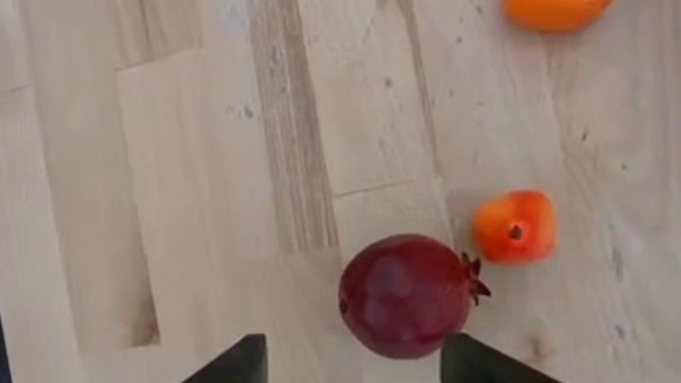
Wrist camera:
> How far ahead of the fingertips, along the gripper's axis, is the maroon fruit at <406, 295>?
Roughly 0.076 m.
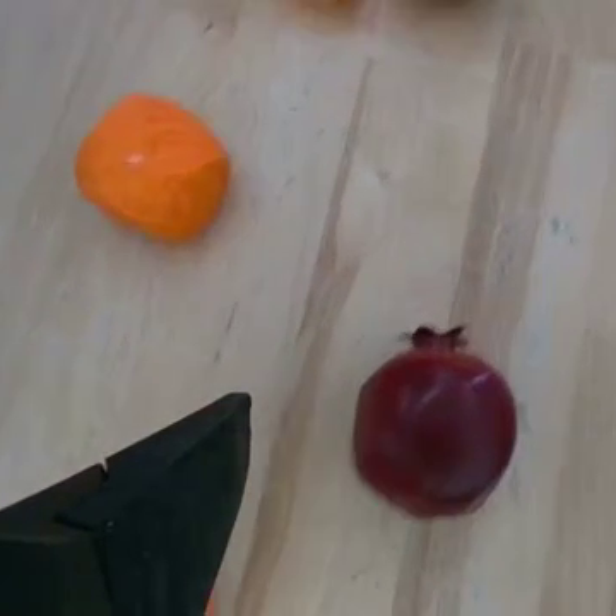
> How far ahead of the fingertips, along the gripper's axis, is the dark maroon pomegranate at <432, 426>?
Roughly 0.024 m.
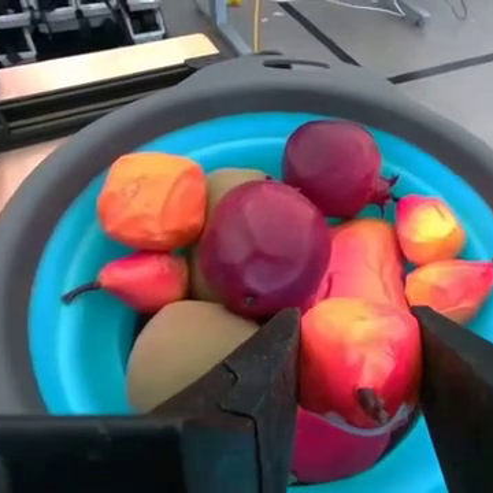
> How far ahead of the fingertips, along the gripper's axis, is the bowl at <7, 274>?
Roughly 0.031 m.
